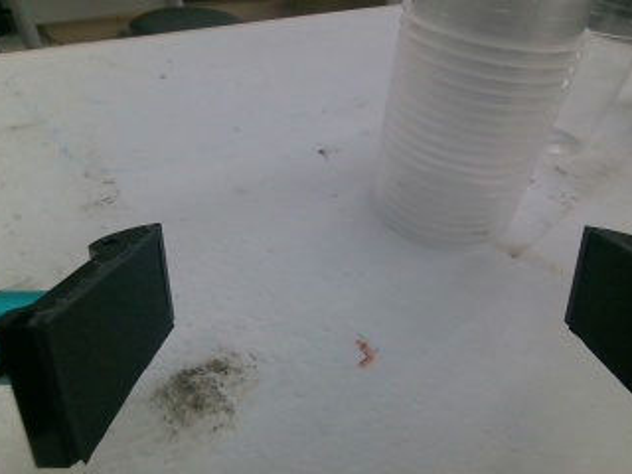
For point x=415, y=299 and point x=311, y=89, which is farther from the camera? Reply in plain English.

In this photo, of point x=415, y=299 and point x=311, y=89, the more distant one is point x=311, y=89.

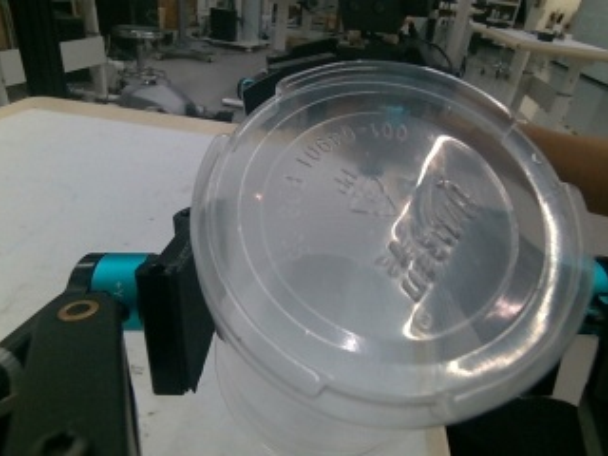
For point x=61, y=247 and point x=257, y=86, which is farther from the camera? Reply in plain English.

In this photo, of point x=61, y=247 and point x=257, y=86, the more distant one is point x=61, y=247.

